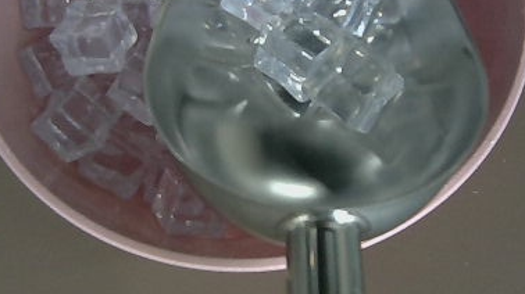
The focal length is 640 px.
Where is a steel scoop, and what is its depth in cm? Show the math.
Position in the image: (317, 186)
Edge pixels: (156, 121), (417, 211)
Apparent span = √((417 − 156)² + (211 − 121)²) = 276 px
Physical span ≈ 5.9 cm
Distance from the camera = focal length × physical span / apparent span = 640 × 5.9 / 276 = 13.7 cm
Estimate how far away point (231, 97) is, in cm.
14.2
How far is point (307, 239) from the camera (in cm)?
11.8
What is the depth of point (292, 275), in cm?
11.8
